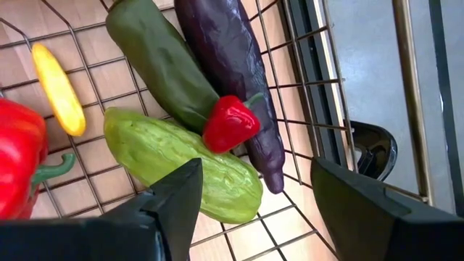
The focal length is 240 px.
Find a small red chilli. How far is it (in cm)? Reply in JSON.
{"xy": [231, 121], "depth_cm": 14.1}
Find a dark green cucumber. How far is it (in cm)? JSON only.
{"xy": [161, 61], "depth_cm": 14.9}
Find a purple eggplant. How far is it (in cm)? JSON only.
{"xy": [228, 72], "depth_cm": 15.6}
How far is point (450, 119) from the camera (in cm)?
139.3
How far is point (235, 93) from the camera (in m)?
0.161
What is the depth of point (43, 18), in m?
0.162
